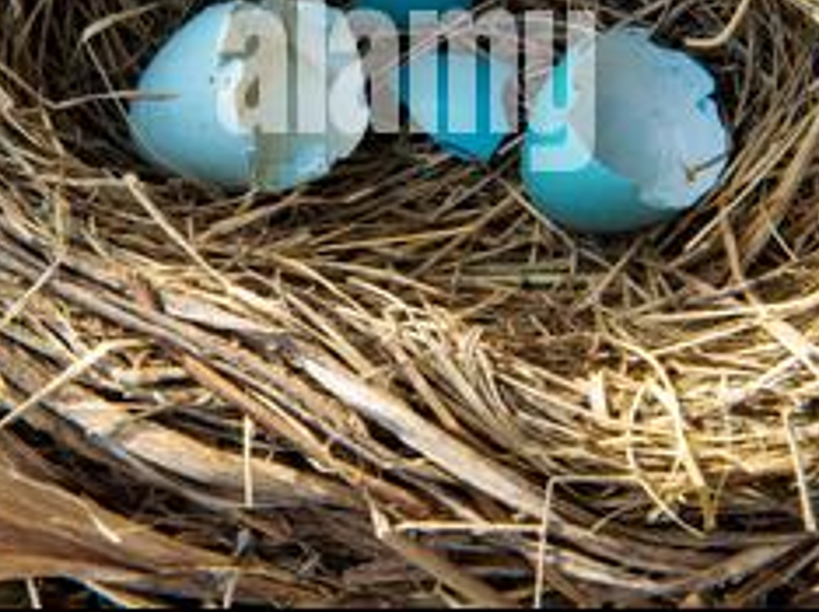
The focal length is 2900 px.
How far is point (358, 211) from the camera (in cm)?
29.9
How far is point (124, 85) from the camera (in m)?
0.30
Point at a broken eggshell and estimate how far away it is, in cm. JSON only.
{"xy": [253, 96], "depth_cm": 29.0}
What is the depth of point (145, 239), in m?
0.28
